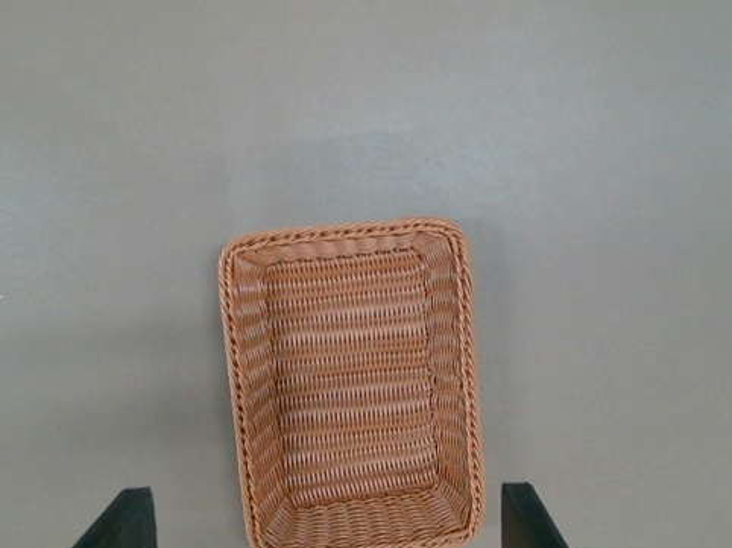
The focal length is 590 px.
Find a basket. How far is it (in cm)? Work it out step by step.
Location: (350, 318)
Edges: (233, 402), (473, 380)
Apparent span = sqrt((473 - 233)^2 + (402 - 380)^2) = 241 px
Physical span ≈ 23.9 cm
Depth = focal length * physical span / apparent span = 590 * 23.9 / 241 = 58.5 cm
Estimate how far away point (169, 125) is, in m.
0.608
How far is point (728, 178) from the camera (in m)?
0.633
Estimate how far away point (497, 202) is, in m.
0.628
